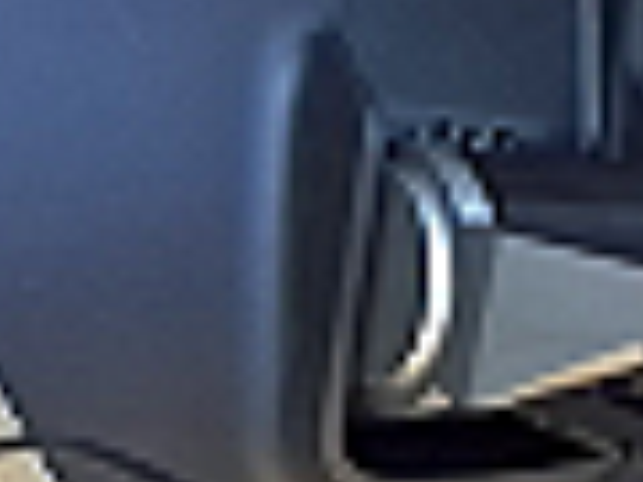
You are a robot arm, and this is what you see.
- Estimate depth: point (208, 358). In centimeters, please.
- It's about 42.5 cm away.
- please estimate depth for point (391, 294)
In centimeters, please.
- 39.1 cm.
- Does the gap between the lens and point (380, 219) exceed 79 cm? Reply YES or NO.
- NO
- Between point (509, 16) and point (37, 315), which is further from where the shot was taken?
- Point (509, 16) is farther.
- So how far away from us is point (155, 380) in this picture in centimeters?
- About 42.2 cm.
